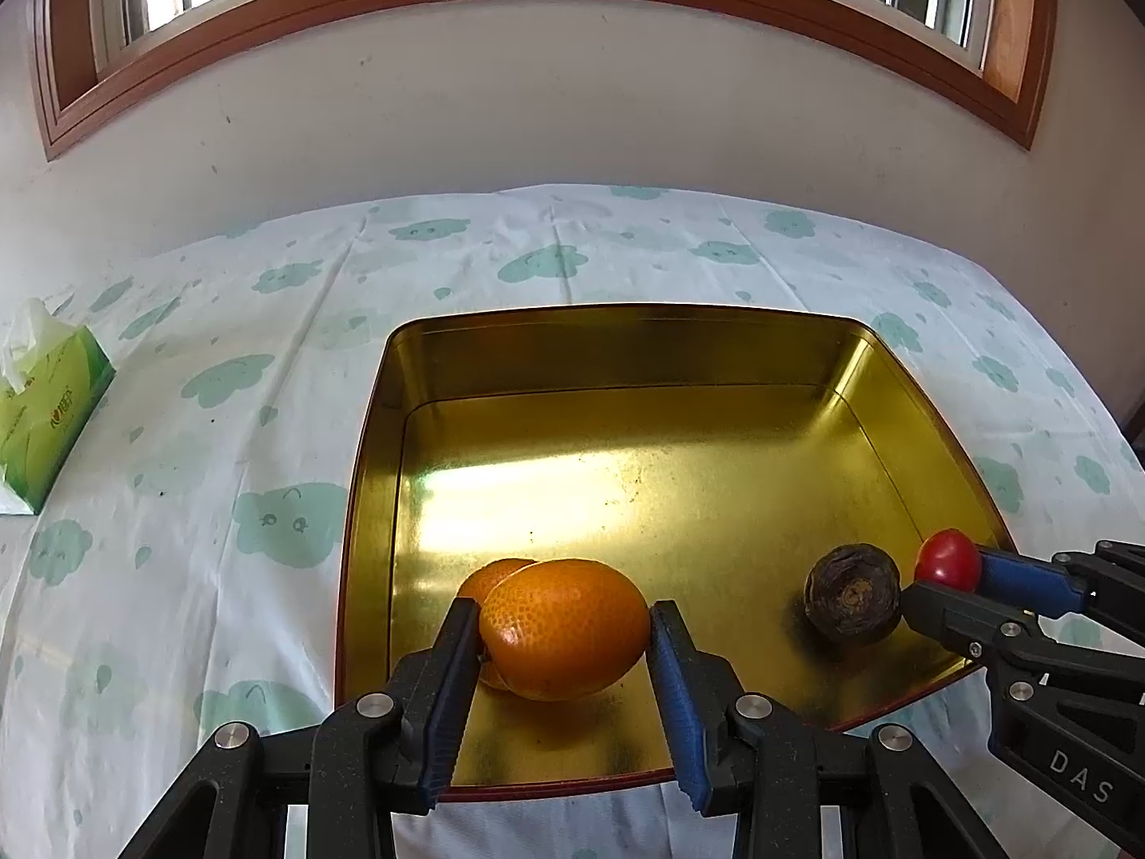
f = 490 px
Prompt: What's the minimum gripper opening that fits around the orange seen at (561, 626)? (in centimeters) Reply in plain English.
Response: A gripper closing on the orange seen at (561, 626) needs an opening of about 3.8 cm.

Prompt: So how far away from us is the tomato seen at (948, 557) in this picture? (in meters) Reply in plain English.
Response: Along the camera's viewing axis, the tomato seen at (948, 557) is 0.128 m out.

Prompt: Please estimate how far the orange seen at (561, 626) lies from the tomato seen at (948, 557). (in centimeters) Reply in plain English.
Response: The actual distance between the orange seen at (561, 626) and the tomato seen at (948, 557) is close to 13.4 cm.

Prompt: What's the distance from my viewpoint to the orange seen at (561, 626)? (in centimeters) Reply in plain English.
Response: The distance between the lens and the orange seen at (561, 626) is 10.3 cm.

